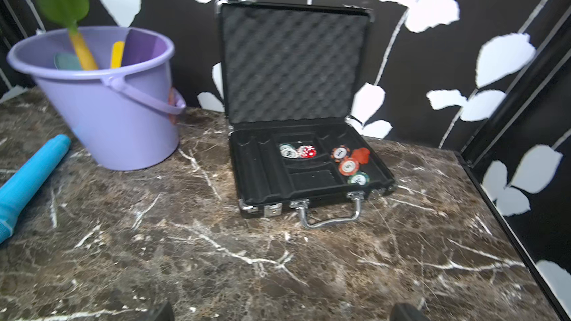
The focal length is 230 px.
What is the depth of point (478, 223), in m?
0.42
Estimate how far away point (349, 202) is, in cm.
42.5
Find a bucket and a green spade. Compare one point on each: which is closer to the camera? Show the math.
Bucket: pixel (116, 123), depth: about 34.4 cm
Green spade: pixel (63, 0), depth: about 30.1 cm
Comparison: 30.1 < 34.4
Closer: green spade
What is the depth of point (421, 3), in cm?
43.7
